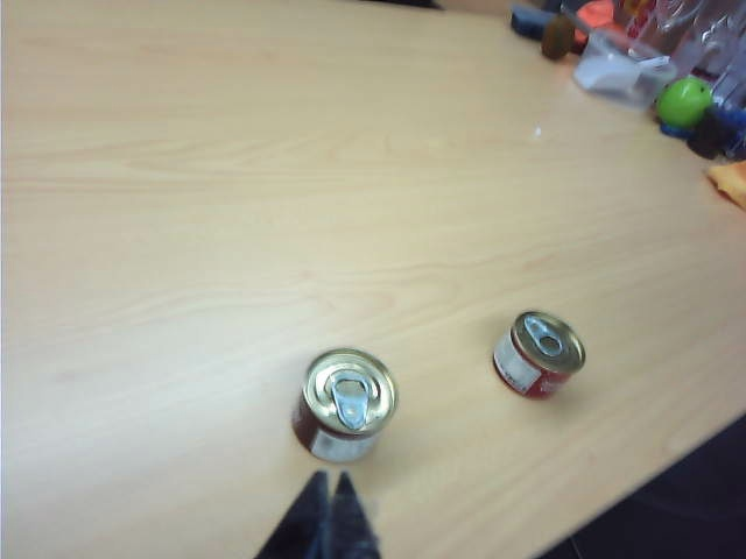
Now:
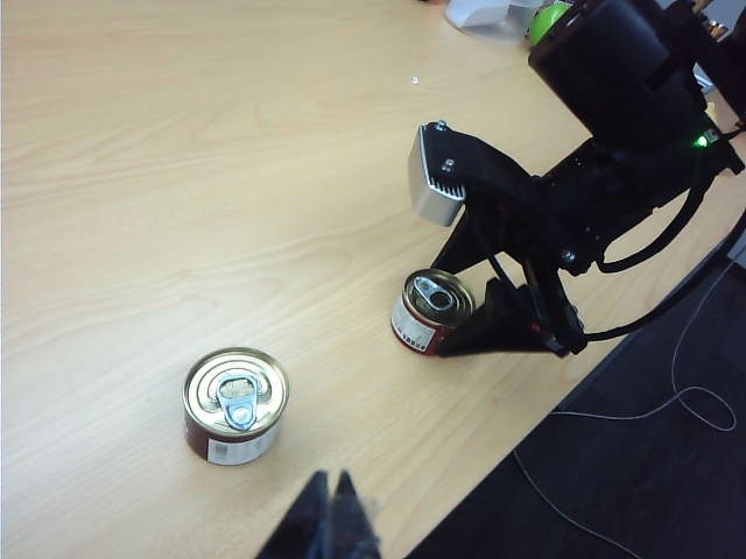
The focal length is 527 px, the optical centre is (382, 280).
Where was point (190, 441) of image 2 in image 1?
[297, 430]
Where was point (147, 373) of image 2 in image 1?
[266, 358]
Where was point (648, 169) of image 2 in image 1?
moved
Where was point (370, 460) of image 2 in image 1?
[460, 488]
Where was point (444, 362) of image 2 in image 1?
[543, 408]
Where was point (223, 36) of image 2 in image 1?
[364, 69]
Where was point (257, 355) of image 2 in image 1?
[372, 362]
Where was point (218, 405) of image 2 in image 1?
[332, 400]
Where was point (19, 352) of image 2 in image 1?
[161, 317]
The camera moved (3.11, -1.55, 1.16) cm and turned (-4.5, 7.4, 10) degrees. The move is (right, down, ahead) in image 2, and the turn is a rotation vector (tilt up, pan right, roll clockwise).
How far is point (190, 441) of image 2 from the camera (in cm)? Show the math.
Match in image 1: (297, 430)
Lens distortion: small
With the camera's turn undone = (297, 430) rotated by (4.5, -7.4, -10) degrees = (252, 408)
Disparity in x = 252 - 190 = 62 px
Pixels from centre = 252 - 382 = -130 px
Depth = (focal length * move right - pixels from centre * move ahead) / disparity = (527 * 3.11 - (-130) * 1.16) / 62 = (1638.97 - (-150.8)) / 62 = 1789.77 / 62 = 28.9 cm
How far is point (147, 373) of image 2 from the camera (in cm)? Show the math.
Match in image 1: (266, 358)
Lens distortion: small
With the camera's turn undone = (266, 358) rotated by (4.5, -7.4, -10) degrees = (206, 344)
Disparity in x = 206 - 147 = 59 px
Pixels from centre = 206 - 382 = -176 px
Depth = (focal length * move right - pixels from centre * move ahead) / disparity = (527 * 3.11 - (-176) * 1.16) / 59 = (1638.97 - (-204.16)) / 59 = 1843.13 / 59 = 31.2 cm
